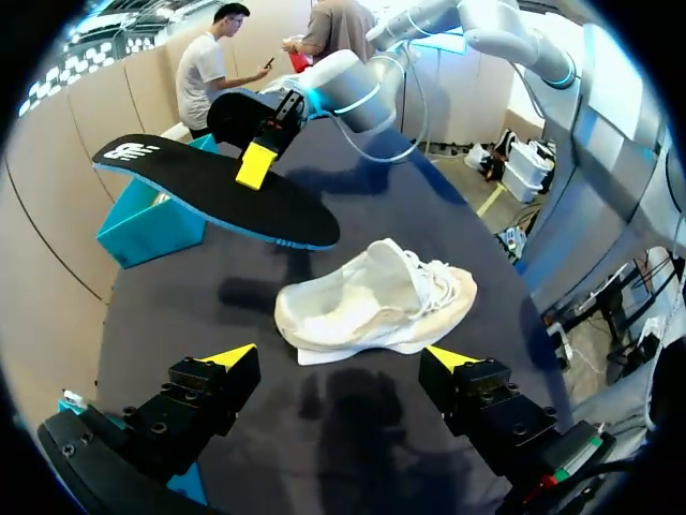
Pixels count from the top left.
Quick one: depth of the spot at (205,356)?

11.8 inches

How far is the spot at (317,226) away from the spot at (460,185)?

81.4 inches

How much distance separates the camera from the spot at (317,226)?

7.3 inches

